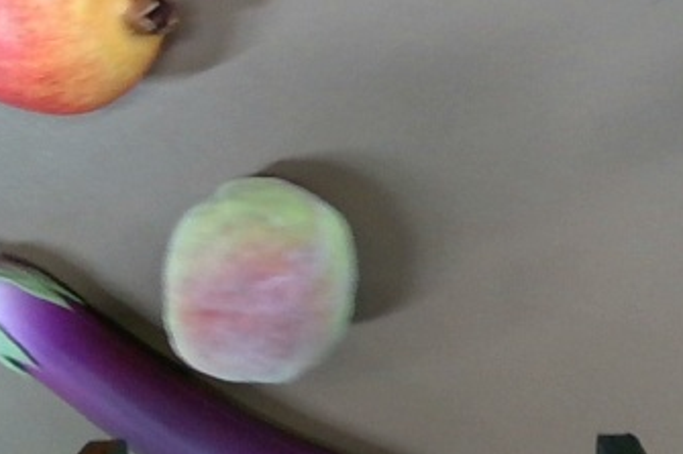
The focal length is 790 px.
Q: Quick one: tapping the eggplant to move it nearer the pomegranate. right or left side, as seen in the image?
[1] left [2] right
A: [2]
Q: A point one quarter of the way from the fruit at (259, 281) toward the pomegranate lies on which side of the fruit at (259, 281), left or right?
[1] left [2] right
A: [1]
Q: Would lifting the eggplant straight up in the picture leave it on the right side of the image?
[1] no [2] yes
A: [1]
